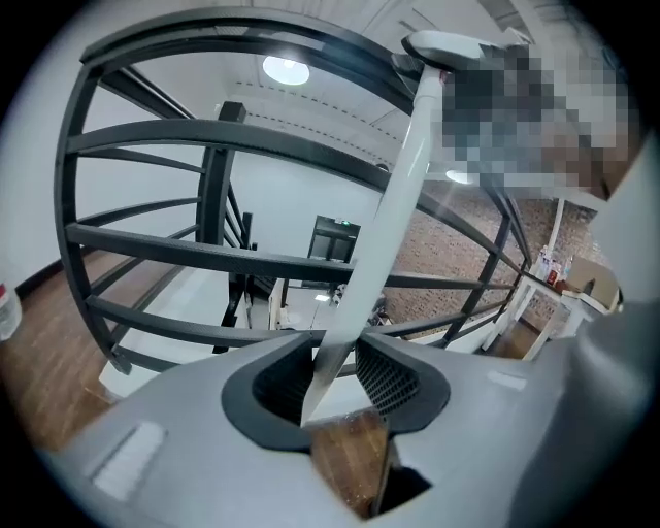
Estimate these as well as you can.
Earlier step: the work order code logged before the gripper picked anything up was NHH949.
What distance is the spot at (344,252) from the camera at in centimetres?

659.0

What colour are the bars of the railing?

The railing bars are black.

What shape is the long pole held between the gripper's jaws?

It is a long, straight, narrow rod.

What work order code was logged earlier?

NHH949

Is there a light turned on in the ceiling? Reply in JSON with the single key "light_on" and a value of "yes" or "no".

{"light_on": "yes"}

